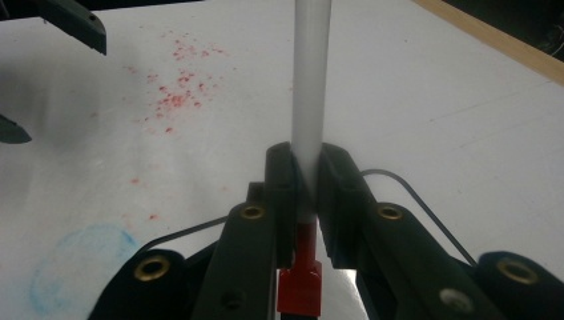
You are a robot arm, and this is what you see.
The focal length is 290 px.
Pick the farther one: the spot at pixel x=326, y=116 or the marker at x=310, y=80. the spot at pixel x=326, y=116
The spot at pixel x=355, y=147 — depth? approximately 19.9 centimetres
I want to know how far the spot at pixel x=532, y=107 is from the camera. approximately 24.1 centimetres
Give the depth of the spot at pixel x=27, y=118 relative to the camera. approximately 20.0 centimetres
nearer the camera? the spot at pixel x=253, y=51 or the spot at pixel x=444, y=131 the spot at pixel x=444, y=131
From this vantage point, how far off is the spot at pixel x=341, y=98? approximately 23.4 centimetres
Measure how far the marker at x=310, y=80 and the spot at pixel x=532, y=107 are from each other. approximately 25.5 centimetres
